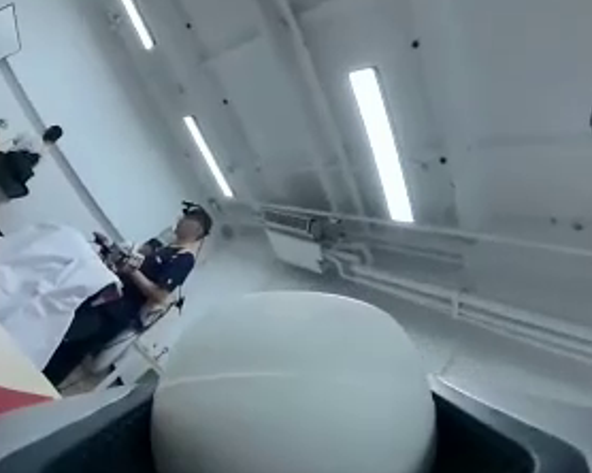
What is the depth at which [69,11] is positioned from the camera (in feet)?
11.302

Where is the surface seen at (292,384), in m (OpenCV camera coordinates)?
(-0.001, 0.032, 0.067)

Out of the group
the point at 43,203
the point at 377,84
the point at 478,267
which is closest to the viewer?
the point at 377,84

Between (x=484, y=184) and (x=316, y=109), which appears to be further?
(x=316, y=109)

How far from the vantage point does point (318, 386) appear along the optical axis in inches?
2.64

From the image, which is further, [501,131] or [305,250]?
[305,250]

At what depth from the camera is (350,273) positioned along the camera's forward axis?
356.8 cm

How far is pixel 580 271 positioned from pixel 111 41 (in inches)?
253.76

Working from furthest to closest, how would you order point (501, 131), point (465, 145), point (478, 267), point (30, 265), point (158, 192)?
point (158, 192)
point (478, 267)
point (465, 145)
point (501, 131)
point (30, 265)

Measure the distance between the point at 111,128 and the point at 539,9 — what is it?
5192mm

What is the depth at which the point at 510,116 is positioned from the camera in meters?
2.226

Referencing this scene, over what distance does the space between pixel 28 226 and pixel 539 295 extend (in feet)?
12.103

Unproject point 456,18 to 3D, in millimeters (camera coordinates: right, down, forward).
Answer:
(1226, -1638, 2009)

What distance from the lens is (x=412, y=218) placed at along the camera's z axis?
95.91 inches

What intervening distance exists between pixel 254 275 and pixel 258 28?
3.301 m

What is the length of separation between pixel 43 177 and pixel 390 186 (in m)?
4.418

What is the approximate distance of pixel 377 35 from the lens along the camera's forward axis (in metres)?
2.473

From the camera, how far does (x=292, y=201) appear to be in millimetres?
4568

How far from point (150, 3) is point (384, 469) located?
16.334 feet

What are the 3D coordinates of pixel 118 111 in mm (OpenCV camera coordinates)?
(-2693, -1889, 4306)

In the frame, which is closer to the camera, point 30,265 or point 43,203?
point 30,265

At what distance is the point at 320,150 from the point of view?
3362 mm

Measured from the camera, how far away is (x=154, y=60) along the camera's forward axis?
13.598 ft
